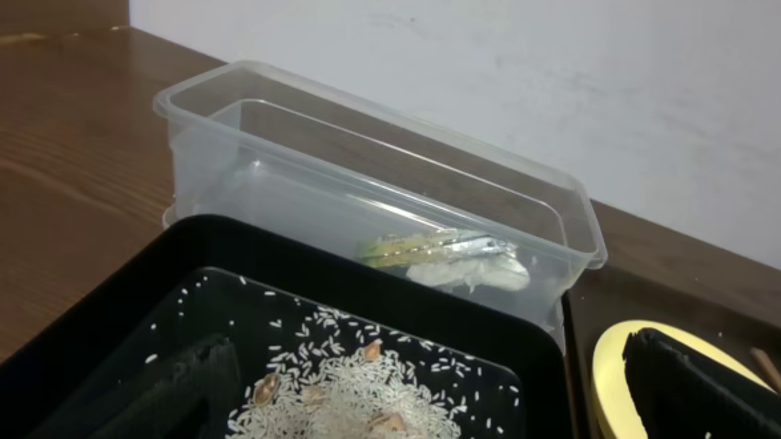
How far must I translate sideways so my jaws align with the yellow plate at (x=619, y=419)? Answer in mm. Digits only. Count right as positive. Answer: 133
So is the black tray at (x=87, y=353) left of the fingers, or right of them? Answer: left
Along the line the hand is pointing, how far ahead of the fingertips does the yellow plate at (x=619, y=419) lie? Answer in mm. Digits only. Answer: 131
Vertical misalignment, gripper frame, to the yellow plate at (x=619, y=419): how much and which way? Answer in mm. Digits only. Use signs: + is down. Answer: 195
